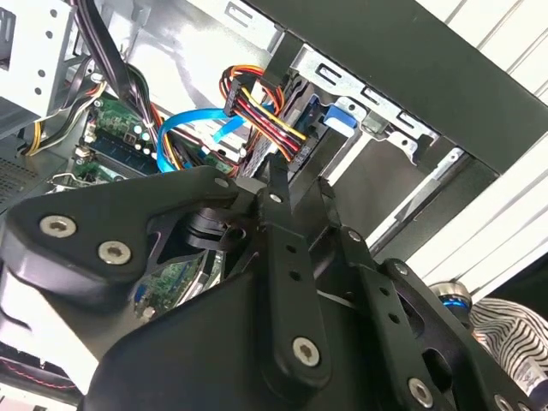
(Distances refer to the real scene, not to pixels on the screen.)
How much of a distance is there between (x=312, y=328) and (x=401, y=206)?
144 millimetres

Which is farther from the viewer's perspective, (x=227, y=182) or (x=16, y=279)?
(x=227, y=182)

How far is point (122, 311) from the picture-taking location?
0.069 m

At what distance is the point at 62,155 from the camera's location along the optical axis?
365mm

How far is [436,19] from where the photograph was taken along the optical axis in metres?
0.138

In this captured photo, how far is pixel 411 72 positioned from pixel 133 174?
0.908 feet

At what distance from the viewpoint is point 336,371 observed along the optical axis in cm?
7.1

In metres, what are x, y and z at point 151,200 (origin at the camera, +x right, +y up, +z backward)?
(-0.031, 0.001, -0.087)

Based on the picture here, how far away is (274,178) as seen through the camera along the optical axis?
131mm

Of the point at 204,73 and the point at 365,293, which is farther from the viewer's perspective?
the point at 204,73

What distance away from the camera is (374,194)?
267 mm

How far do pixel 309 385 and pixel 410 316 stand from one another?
0.200ft

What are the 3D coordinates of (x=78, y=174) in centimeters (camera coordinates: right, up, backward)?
(-20.7, 3.2, -35.9)

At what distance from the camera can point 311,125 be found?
0.186 m

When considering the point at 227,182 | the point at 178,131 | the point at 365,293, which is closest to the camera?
the point at 365,293

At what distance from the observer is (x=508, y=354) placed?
689 mm

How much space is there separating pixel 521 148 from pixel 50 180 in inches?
15.32

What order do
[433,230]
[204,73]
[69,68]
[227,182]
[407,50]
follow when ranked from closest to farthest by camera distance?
[227,182] < [407,50] < [433,230] < [69,68] < [204,73]

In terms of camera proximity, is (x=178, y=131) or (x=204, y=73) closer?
(x=178, y=131)

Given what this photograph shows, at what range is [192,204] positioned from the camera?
9.5cm

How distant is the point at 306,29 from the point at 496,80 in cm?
8.7

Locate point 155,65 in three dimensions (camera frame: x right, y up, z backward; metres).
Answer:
(-0.110, 0.131, -0.319)

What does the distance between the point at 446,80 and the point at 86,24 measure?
0.618 ft
